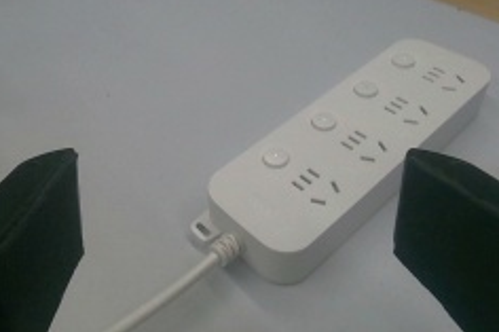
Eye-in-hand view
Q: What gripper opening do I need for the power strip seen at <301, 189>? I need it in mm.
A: about 71 mm
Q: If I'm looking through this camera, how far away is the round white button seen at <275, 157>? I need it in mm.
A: about 260 mm
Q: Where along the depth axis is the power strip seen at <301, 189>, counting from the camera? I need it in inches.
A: about 9.6 in
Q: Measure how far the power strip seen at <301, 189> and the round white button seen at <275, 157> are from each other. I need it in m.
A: about 0.025 m
